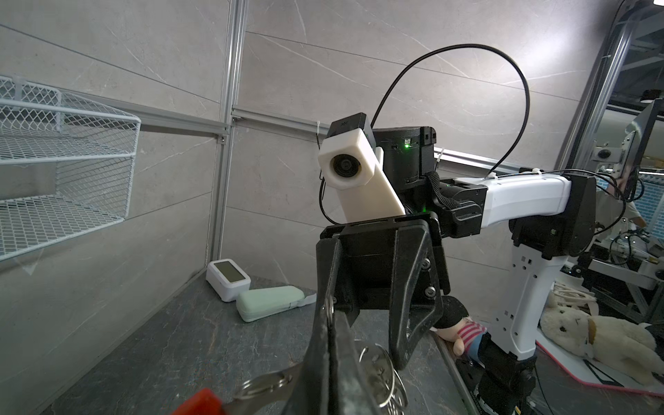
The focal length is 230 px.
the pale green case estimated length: 7 inches
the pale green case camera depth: 23 inches
